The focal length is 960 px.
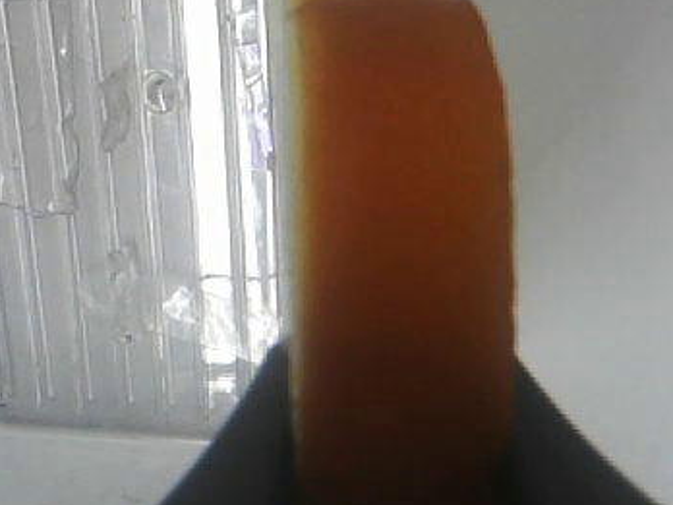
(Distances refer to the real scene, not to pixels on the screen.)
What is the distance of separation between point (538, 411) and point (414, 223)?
32mm

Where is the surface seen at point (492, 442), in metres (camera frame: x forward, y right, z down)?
(0.089, 0.014, 0.017)

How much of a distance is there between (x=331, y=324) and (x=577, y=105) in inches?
5.74

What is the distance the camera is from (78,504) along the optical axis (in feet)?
0.896

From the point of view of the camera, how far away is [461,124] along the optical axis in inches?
2.98

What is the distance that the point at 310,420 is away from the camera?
8.0 cm

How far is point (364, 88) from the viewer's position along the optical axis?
0.247 feet

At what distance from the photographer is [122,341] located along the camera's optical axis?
251 mm

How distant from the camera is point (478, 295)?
3.06 inches

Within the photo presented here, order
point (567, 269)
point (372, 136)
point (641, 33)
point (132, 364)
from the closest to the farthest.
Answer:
point (372, 136), point (641, 33), point (567, 269), point (132, 364)

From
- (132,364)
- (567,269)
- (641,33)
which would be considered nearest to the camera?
(641,33)

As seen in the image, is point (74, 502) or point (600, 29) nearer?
point (600, 29)

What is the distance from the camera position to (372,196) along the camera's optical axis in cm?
7.5

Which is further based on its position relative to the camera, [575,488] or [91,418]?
[91,418]

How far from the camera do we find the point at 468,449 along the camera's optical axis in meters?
0.082

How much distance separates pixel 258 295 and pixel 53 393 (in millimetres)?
64

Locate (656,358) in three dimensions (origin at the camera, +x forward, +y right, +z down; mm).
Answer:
(227, 74, 25)

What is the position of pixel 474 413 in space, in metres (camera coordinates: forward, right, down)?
(0.081, 0.011, 0.013)

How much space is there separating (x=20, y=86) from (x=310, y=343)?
0.174 m

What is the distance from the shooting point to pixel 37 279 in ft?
0.816

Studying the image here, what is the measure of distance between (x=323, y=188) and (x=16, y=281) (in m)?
0.193

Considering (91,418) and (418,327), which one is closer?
(418,327)

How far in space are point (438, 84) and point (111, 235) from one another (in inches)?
6.92
